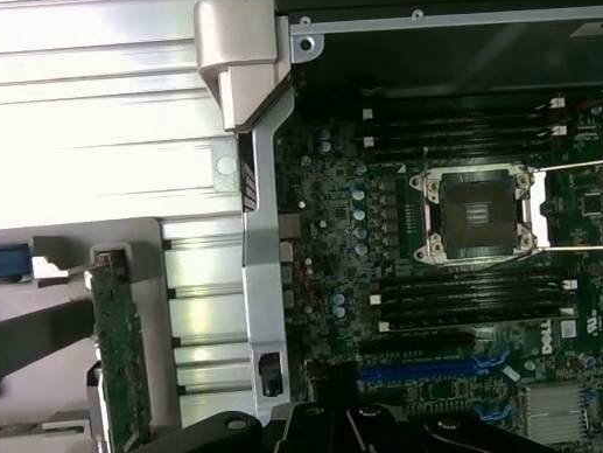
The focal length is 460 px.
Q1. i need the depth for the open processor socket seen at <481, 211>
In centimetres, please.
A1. approx. 34.9 cm

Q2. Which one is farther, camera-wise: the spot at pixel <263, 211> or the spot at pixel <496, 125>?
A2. the spot at pixel <496, 125>

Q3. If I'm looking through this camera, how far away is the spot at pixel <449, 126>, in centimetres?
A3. approx. 35.0 cm

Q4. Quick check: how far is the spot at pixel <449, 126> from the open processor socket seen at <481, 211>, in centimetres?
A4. approx. 6.9 cm

